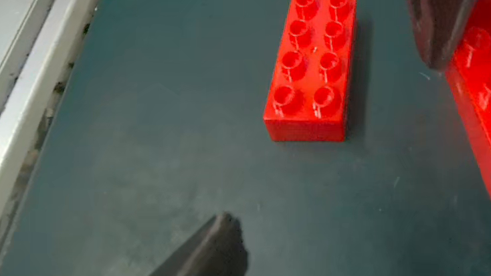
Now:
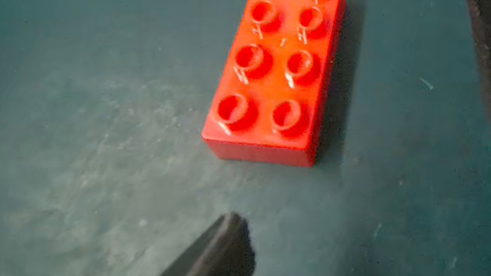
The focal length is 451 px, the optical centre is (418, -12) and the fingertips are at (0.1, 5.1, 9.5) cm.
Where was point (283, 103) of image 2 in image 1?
[321, 88]
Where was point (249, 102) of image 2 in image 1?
[296, 91]
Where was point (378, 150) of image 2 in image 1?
[391, 125]
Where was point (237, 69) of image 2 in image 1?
[284, 68]
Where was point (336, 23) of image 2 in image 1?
[352, 32]
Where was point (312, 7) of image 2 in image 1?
[334, 21]
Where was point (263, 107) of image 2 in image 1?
[307, 94]
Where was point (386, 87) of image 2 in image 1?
[394, 80]
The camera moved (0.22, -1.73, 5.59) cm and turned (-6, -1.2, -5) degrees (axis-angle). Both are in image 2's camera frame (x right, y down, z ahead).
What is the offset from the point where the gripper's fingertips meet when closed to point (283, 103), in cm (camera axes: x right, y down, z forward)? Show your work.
In image 1: (321, 88)
Lens distortion: small
With the camera's turn undone = (321, 88) rotated by (6, 1.2, 5) degrees = (326, 31)
Parallax in y = 31 - 103 = -72 px
Pixels from centre = 31 - (-12) = 43 px
Depth = (focal length * move down - pixels from centre * move ahead) / parallax = (451 * (-1.73) - 43 * 5.59) / (-72) = (-780.23 - 240.37) / (-72) = -1020.6 / (-72) = 14.2 cm
Right of the camera ≈ -4.2 cm
Down from the camera ≈ 3.4 cm
From the fingertips = (right, down, depth) - fingertips = (-4.2, 3.4, 14.2) - (0.1, 5.1, 9.5) = (-4.3, -1.7, 4.7) cm
Between the fingers? no
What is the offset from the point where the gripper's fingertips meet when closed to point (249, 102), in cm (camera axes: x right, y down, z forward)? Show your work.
In image 1: (296, 91)
Lens distortion: small
With the camera's turn undone = (296, 91) rotated by (6, 1.2, 5) degrees = (302, 32)
Parallax in y = 32 - 102 = -70 px
Pixels from centre = 32 - (-12) = 44 px
Depth = (focal length * move down - pixels from centre * move ahead) / parallax = (451 * (-1.73) - 44 * 5.59) / (-70) = (-780.23 - 245.96) / (-70) = -1026.19 / (-70) = 14.7 cm
Right of the camera ≈ -5.5 cm
Down from the camera ≈ 3.5 cm
From the fingertips = (right, down, depth) - fingertips = (-5.5, 3.5, 14.7) - (0.1, 5.1, 9.5) = (-5.6, -1.6, 5.2) cm
Between the fingers? no
